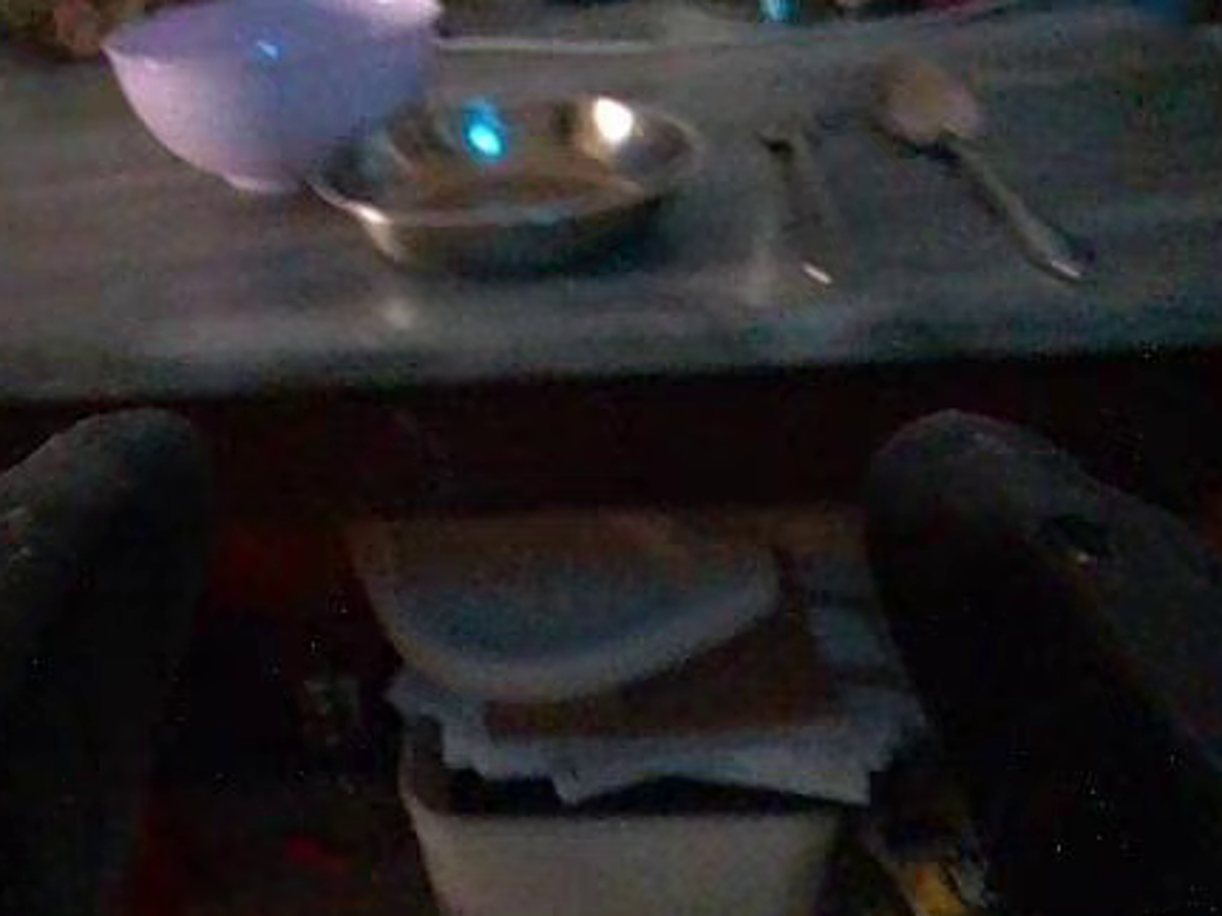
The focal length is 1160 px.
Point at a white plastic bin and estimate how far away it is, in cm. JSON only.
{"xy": [540, 891], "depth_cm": 80.1}
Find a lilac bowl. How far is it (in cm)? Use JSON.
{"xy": [250, 83], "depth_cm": 40.5}
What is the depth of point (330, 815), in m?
0.999
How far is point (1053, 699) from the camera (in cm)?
7.0
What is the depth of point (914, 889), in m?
0.834
